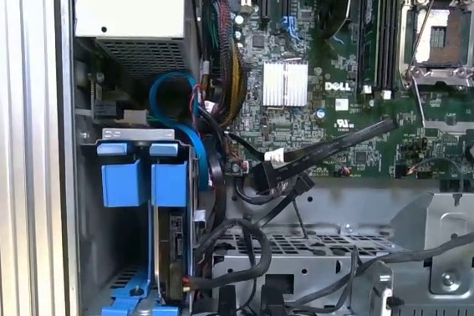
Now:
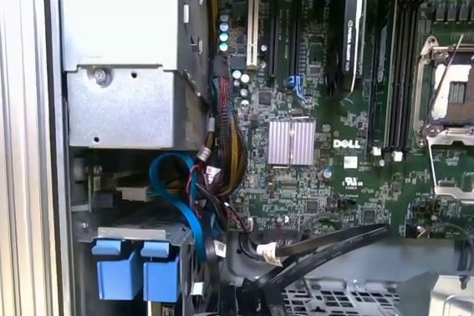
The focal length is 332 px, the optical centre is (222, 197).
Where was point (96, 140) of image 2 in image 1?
[103, 29]
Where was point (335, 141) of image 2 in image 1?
[327, 84]
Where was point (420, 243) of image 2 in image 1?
[409, 185]
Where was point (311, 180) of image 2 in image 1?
[304, 122]
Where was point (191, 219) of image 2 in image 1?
[194, 138]
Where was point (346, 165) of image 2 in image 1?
[338, 108]
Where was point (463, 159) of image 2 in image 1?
[445, 100]
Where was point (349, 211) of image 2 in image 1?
[342, 153]
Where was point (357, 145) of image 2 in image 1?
[347, 88]
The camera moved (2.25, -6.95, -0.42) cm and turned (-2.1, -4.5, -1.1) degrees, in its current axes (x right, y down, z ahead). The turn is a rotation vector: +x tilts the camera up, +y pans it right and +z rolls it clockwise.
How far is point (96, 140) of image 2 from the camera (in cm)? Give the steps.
In image 1: (103, 29)
Lens distortion: small
Corrected for the turn = (103, 29) rotated by (2.1, 4.5, 1.1) degrees = (133, 16)
Parallax in y = 16 - 140 = -124 px
Pixels from centre = 16 - 197 = -181 px
Depth = (focal length * move down - pixels from centre * move ahead) / parallax = (332 * (-6.95) - (-181) * (-0.42)) / (-124) = (-2307.4 - 76.02) / (-124) = -2383.42 / (-124) = 19.2 cm
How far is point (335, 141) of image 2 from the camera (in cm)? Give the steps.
In image 1: (327, 84)
Lens distortion: small
Corrected for the turn = (327, 84) rotated by (2.1, 4.5, 1.1) degrees = (361, 69)
Parallax in y = 69 - 141 = -72 px
Pixels from centre = 69 - 197 = -128 px
Depth = (focal length * move down - pixels from centre * move ahead) / parallax = (332 * (-6.95) - (-128) * (-0.42)) / (-72) = (-2307.4 - 53.76) / (-72) = -2361.16 / (-72) = 32.8 cm
